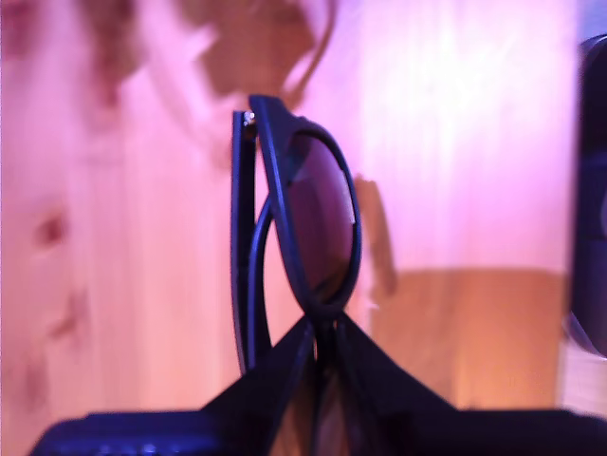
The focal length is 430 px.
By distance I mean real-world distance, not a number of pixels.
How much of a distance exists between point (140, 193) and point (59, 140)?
6.7 cm

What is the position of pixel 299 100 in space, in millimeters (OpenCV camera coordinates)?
(-5, -64, 208)

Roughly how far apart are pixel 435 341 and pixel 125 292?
18.2cm

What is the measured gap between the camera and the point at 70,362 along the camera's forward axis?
28.6 centimetres

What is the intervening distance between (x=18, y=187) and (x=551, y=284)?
0.312 m

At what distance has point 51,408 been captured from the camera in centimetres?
29.8

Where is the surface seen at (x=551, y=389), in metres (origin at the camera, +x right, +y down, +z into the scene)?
(0.104, 0.067, 0.186)

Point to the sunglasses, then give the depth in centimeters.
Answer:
[308,223], 11.8 centimeters

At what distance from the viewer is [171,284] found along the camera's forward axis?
249 mm

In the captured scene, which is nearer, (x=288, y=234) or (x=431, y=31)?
(x=288, y=234)

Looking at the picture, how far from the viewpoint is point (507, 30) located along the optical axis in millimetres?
174

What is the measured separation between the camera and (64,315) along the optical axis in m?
0.282

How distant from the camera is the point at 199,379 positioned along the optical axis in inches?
9.88

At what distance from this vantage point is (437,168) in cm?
19.0

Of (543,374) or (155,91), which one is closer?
(543,374)

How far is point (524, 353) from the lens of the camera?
188 mm

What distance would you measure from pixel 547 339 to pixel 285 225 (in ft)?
0.468

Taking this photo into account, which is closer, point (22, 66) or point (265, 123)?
point (265, 123)
